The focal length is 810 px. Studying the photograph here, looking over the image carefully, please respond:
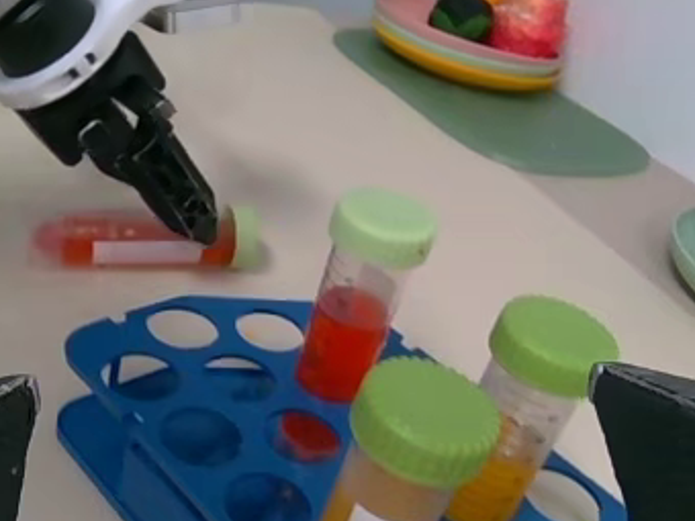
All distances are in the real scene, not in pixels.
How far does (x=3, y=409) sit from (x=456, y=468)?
0.424ft

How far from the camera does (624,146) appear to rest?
0.776 m

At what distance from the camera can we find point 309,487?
0.266 meters

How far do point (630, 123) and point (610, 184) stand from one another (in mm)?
97

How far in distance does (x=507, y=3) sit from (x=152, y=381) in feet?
2.099

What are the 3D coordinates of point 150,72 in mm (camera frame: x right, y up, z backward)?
(-89, 85, -364)

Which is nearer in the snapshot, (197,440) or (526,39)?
(197,440)

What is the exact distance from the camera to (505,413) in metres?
0.248

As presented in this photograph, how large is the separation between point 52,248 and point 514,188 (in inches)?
14.60

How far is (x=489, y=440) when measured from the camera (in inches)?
7.67

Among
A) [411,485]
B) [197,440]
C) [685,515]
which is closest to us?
[685,515]

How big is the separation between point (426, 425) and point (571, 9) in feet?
2.325

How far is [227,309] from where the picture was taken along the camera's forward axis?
0.336 metres

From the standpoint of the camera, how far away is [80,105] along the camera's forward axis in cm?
34.9

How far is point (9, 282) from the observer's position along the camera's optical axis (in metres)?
0.380

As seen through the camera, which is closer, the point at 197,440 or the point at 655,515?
the point at 655,515

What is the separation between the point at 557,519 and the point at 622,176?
46.9cm

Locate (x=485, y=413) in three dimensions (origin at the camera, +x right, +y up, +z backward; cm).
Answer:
(3.4, -3.8, -20.2)

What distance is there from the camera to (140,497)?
0.882ft

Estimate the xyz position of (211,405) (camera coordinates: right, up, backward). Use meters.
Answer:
(-0.049, -0.053, -0.286)

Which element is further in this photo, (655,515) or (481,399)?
(481,399)

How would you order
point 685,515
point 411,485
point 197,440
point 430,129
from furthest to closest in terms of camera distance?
point 430,129 → point 197,440 → point 411,485 → point 685,515

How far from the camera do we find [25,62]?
12.82 inches
